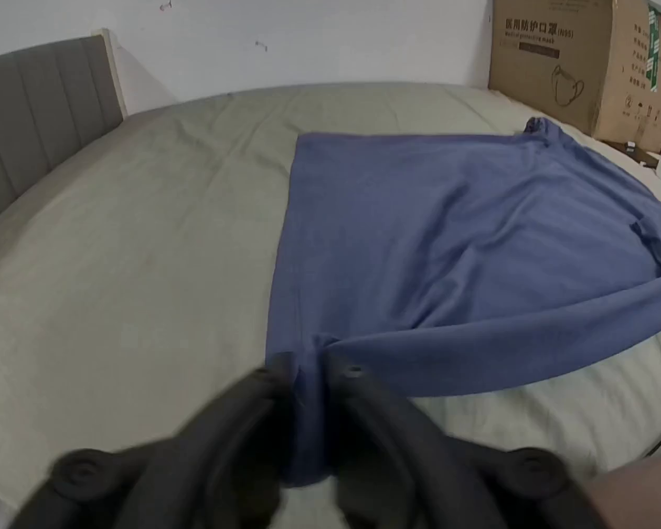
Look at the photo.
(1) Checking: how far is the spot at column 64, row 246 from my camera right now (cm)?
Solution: 27 cm
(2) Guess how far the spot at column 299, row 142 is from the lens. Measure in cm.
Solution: 45 cm
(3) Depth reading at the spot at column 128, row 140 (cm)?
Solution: 59 cm
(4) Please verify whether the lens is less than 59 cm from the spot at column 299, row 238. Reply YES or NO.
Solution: YES
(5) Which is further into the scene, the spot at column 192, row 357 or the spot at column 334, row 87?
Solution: the spot at column 334, row 87
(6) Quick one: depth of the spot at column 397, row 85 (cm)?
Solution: 90 cm
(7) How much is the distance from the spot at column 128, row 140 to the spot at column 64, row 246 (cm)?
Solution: 46 cm
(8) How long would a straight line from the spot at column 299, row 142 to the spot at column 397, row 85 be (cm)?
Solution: 68 cm
